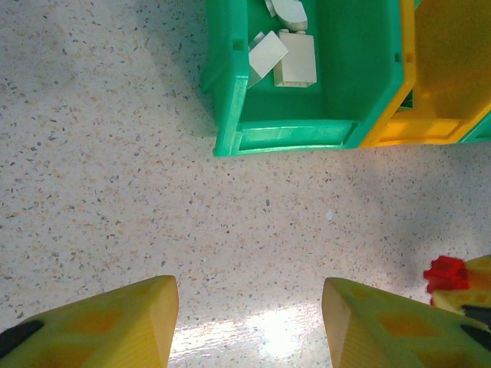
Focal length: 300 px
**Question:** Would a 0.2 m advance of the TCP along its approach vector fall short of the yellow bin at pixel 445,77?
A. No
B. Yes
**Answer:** B

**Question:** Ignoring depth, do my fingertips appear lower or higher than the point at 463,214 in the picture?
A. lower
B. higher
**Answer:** A

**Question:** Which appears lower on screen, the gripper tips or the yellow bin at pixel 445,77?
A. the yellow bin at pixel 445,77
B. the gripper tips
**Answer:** B

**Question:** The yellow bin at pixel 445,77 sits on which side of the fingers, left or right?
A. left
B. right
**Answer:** B

